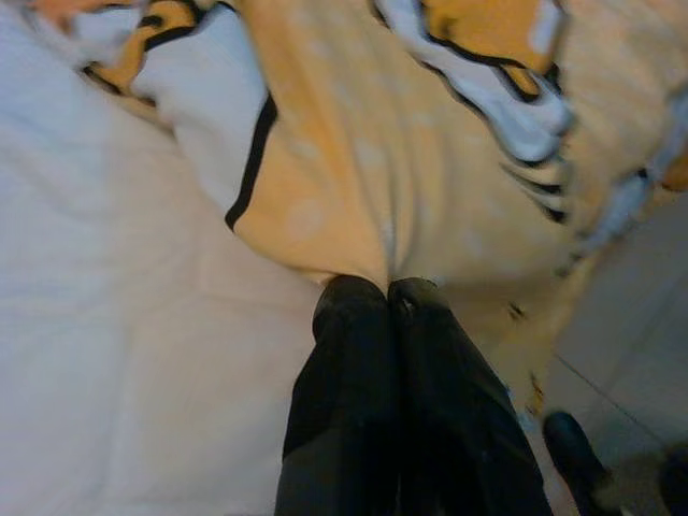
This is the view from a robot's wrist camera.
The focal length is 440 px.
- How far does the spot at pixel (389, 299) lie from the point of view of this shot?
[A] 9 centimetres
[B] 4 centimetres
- [A] 9 centimetres
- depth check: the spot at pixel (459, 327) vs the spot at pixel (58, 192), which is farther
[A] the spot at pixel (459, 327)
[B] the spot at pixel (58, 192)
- [B] the spot at pixel (58, 192)
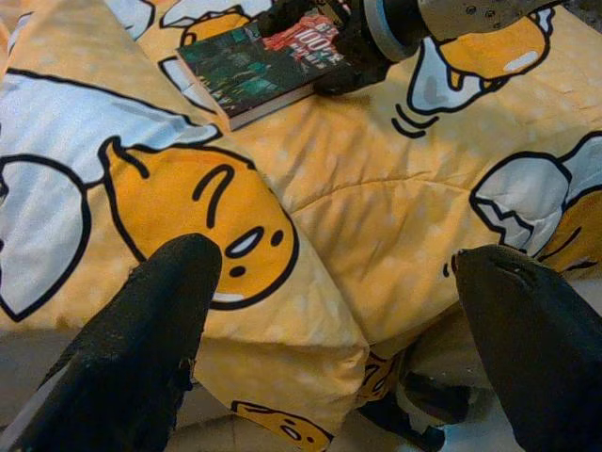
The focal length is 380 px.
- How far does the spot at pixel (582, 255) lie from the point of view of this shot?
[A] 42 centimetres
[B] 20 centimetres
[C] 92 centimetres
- [A] 42 centimetres
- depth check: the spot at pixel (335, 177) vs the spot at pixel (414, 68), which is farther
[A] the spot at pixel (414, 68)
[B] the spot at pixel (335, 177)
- [A] the spot at pixel (414, 68)
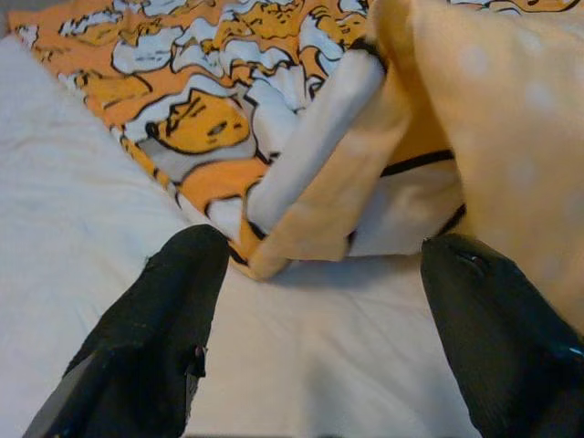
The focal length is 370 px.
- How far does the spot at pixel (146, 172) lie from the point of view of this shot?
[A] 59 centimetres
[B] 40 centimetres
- [B] 40 centimetres
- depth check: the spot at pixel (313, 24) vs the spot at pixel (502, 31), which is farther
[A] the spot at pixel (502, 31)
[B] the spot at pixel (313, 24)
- [B] the spot at pixel (313, 24)
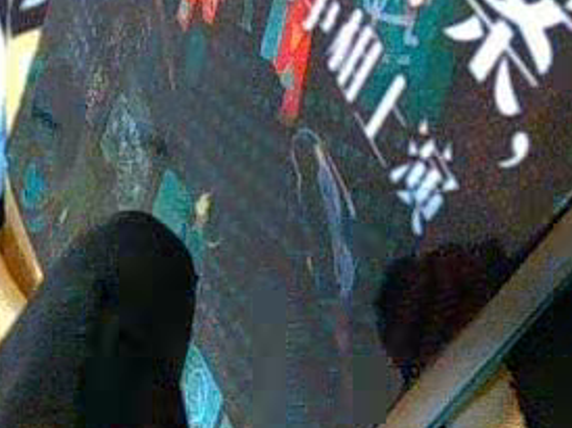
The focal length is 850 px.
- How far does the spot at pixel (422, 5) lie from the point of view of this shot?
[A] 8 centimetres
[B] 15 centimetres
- [A] 8 centimetres
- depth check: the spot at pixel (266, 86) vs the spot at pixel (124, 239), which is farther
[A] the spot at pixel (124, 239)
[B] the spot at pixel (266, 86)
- [B] the spot at pixel (266, 86)
